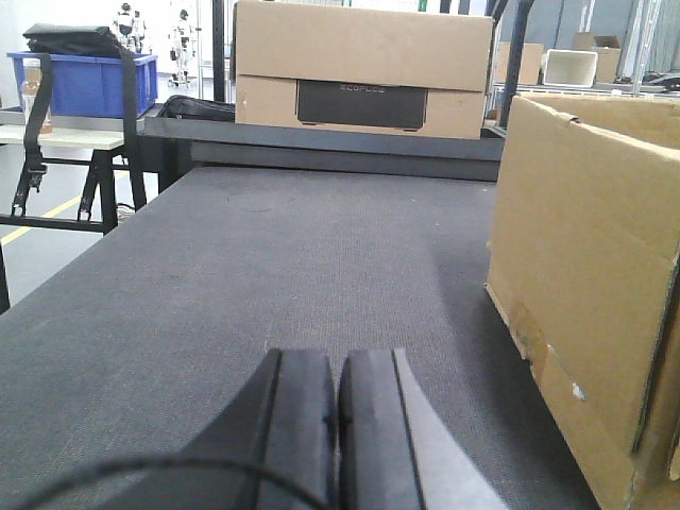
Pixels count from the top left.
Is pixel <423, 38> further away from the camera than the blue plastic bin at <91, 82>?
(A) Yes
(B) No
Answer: (B)
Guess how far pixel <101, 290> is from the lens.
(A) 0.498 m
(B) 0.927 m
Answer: (A)
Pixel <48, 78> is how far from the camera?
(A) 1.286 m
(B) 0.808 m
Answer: (A)
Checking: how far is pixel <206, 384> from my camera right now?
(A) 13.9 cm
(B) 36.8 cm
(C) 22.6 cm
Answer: (B)
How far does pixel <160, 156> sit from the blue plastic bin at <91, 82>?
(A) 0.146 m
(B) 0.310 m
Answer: (B)
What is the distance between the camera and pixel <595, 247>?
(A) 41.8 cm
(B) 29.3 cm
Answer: (B)
